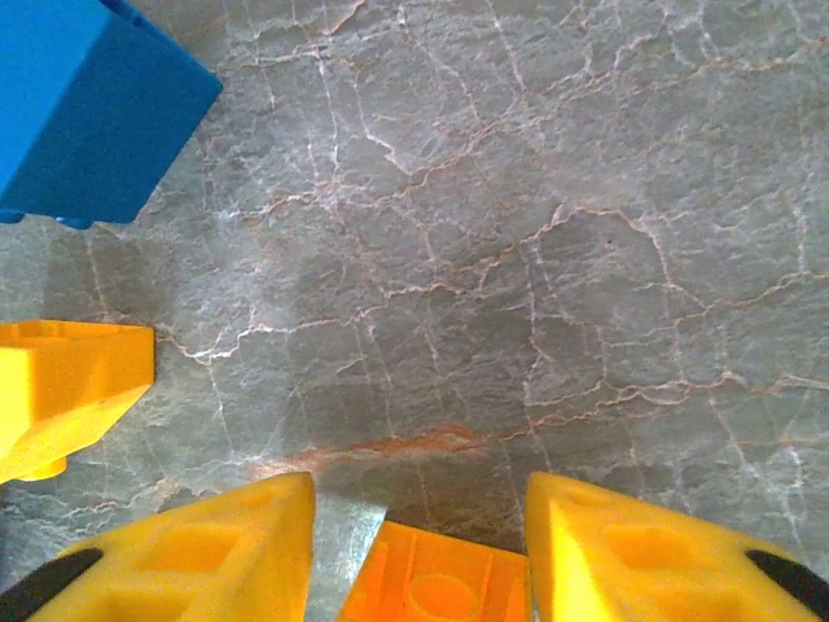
In the wrist camera image, the vertical offset of the orange lego at <447, 587> from the gripper's pointing line is 0.9 centimeters down.
The Euclidean distance from the gripper fingertips to the blue lego at <83, 109> is 8.9 centimeters.
Measured sideways from the fingers, the position of the orange lego at <447, 587> is 0.4 centimeters right.
